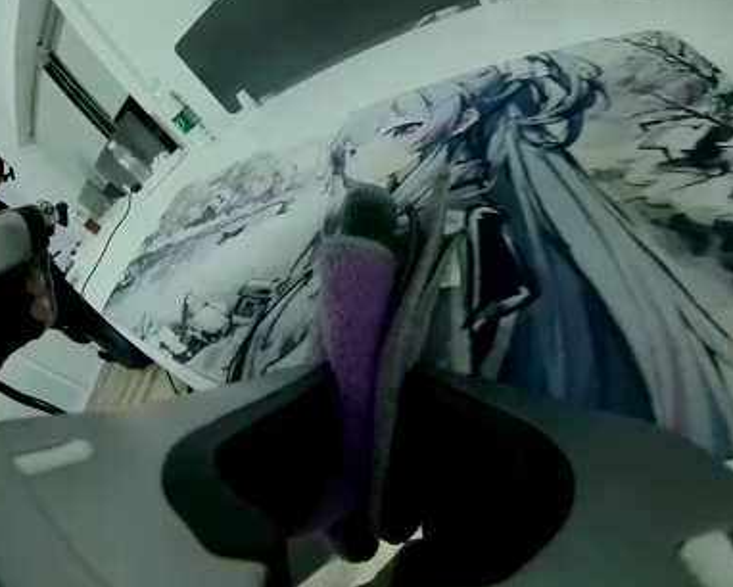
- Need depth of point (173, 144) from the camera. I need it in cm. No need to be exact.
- 90 centimeters
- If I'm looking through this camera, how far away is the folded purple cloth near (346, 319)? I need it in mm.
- 99 millimeters
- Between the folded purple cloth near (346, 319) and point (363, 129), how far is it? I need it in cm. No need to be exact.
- 23 centimeters
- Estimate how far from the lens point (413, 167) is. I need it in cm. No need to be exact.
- 19 centimeters
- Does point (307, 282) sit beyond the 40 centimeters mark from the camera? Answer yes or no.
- no
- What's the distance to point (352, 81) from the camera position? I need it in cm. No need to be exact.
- 36 centimeters
